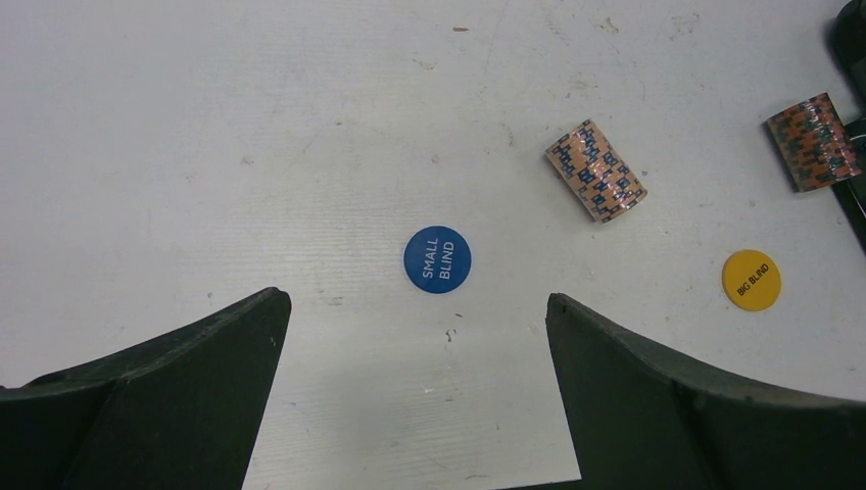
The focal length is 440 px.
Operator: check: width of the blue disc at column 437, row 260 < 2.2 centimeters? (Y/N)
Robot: N.
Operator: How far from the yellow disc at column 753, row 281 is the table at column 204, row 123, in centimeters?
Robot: 43.6
